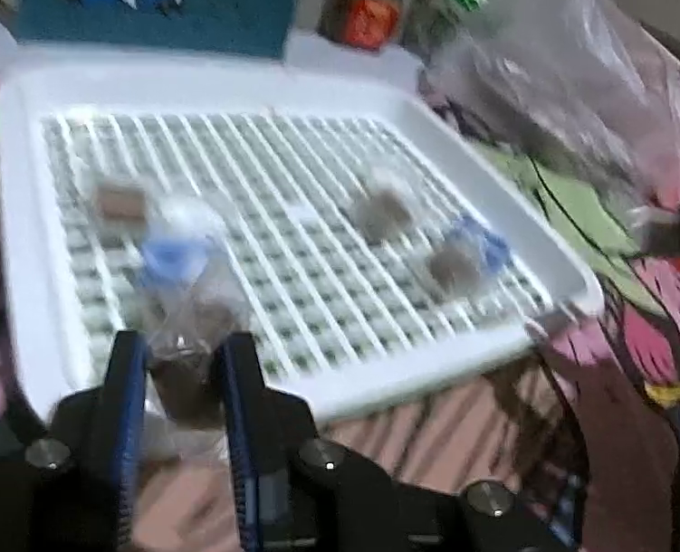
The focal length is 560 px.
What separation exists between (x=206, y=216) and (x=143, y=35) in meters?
0.260

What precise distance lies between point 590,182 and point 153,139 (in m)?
0.420

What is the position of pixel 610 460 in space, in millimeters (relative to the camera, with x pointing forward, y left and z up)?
(270, -154, -102)

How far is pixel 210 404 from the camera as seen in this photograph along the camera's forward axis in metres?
0.113

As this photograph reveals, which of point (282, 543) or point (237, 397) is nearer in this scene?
point (282, 543)

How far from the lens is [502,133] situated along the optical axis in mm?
536

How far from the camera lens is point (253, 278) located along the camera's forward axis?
0.257m

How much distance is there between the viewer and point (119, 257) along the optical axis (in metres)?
0.234

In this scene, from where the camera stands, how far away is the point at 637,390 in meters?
0.321

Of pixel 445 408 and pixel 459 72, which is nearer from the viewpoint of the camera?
pixel 445 408

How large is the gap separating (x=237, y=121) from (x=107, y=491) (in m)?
0.316

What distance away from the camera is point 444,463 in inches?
9.25

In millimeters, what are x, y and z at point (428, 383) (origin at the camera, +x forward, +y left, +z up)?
(214, -36, -42)

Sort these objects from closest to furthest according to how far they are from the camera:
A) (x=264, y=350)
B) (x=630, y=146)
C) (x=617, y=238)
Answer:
(x=264, y=350) → (x=617, y=238) → (x=630, y=146)

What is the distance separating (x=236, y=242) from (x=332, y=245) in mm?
53

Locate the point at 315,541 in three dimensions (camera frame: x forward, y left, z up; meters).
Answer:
(0.074, 0.001, -0.038)

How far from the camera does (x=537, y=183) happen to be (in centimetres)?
47.6

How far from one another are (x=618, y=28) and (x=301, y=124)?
14.30 inches

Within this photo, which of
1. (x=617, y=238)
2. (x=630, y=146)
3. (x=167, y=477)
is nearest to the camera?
(x=167, y=477)

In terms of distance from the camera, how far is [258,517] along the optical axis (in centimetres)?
7.5

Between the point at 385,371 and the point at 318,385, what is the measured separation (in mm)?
29

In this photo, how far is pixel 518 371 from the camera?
0.969ft

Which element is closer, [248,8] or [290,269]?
[290,269]
